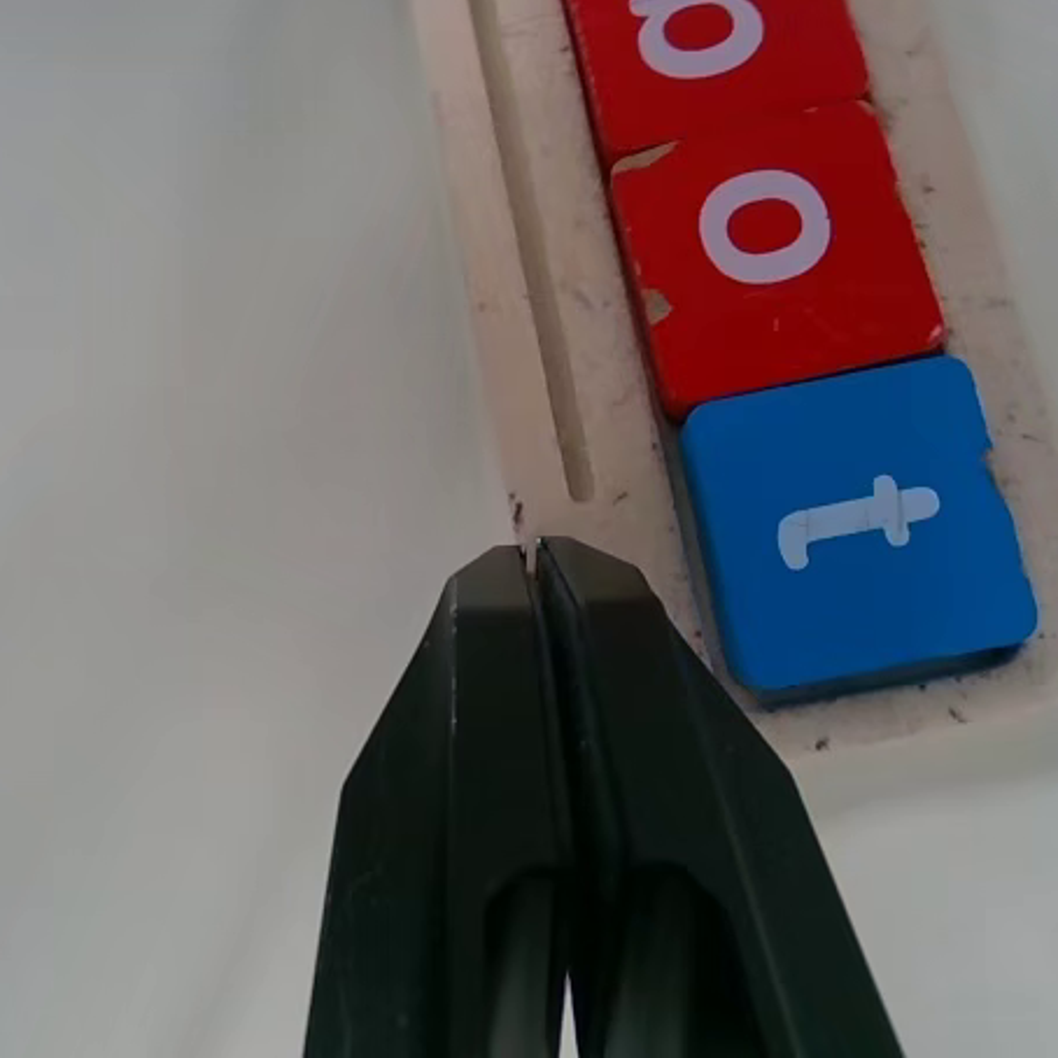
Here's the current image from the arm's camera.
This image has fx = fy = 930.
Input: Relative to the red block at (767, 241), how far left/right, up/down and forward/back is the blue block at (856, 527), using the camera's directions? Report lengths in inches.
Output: right by 0.3, down by 1.3 and back by 0.3
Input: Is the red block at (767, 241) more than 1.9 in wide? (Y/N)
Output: N.
